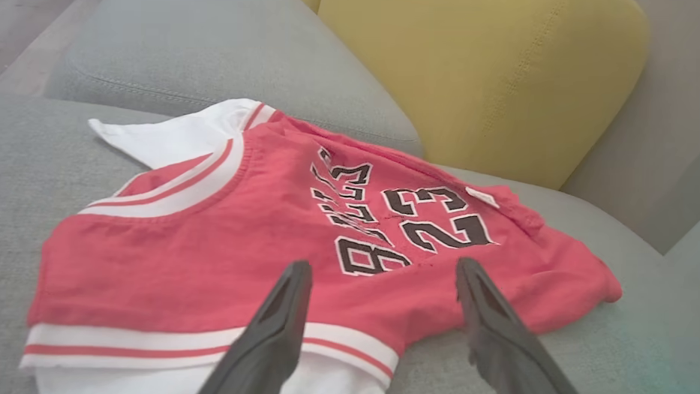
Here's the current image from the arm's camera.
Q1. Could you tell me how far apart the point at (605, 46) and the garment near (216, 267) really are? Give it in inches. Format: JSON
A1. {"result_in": 26.8}

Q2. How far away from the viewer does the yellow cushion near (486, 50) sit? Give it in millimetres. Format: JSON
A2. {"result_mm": 625}

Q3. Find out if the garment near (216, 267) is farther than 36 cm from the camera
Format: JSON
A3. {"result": false}

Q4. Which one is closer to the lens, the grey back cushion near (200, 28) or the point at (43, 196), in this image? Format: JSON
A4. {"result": "point at (43, 196)"}

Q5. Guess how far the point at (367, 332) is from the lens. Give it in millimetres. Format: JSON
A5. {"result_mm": 176}

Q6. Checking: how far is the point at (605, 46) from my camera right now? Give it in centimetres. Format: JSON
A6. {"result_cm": 58.1}

